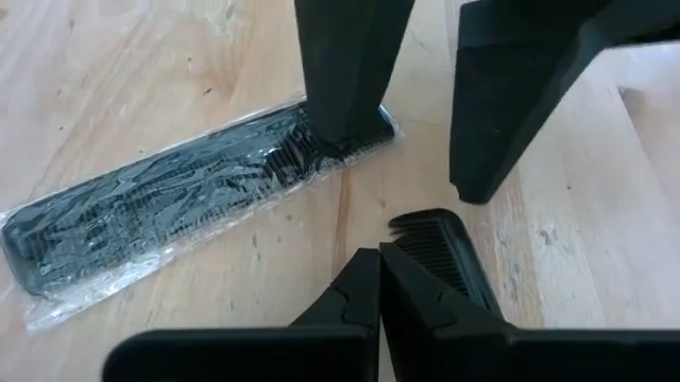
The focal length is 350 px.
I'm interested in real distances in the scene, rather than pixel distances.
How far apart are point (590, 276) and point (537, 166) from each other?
45 mm

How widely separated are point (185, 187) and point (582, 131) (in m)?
0.165

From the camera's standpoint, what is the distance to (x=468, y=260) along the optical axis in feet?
0.360

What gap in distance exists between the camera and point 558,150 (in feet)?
0.470

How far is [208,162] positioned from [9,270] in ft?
0.190

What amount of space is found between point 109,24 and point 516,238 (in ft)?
0.571

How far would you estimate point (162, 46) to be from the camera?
0.134 meters

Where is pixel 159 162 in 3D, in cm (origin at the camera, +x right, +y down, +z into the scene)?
(-5.9, -1.0, 11.0)

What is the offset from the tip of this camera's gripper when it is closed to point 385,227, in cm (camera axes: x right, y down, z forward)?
(0.4, -0.8, 0.3)

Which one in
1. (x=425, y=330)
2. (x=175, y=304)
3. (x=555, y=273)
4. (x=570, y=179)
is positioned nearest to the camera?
(x=425, y=330)

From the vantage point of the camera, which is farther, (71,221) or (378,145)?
(378,145)

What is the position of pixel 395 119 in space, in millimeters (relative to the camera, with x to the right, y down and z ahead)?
(21, -30, 135)

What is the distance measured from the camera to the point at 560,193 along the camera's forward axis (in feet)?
0.432

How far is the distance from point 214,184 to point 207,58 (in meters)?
0.057

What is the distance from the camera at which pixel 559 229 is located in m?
0.123

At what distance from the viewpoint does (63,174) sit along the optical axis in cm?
10.3

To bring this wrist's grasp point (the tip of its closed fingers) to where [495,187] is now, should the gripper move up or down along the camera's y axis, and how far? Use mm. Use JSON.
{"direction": "up", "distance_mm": 21}

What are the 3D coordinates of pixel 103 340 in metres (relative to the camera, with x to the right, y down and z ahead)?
(-0.061, 0.037, 0.087)

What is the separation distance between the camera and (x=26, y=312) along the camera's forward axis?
0.086m

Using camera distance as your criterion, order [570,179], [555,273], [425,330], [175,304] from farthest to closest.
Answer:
[570,179], [555,273], [175,304], [425,330]

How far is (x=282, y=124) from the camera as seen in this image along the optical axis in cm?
12.4

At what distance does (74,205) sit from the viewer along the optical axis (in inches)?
3.92

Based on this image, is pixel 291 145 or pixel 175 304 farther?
pixel 291 145

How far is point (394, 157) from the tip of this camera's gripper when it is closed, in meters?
0.038

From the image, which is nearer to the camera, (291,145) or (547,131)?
(291,145)

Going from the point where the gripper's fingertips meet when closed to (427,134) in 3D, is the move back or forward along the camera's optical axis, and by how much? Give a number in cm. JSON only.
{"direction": "forward", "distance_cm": 2.5}

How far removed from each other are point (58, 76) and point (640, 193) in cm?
22.6
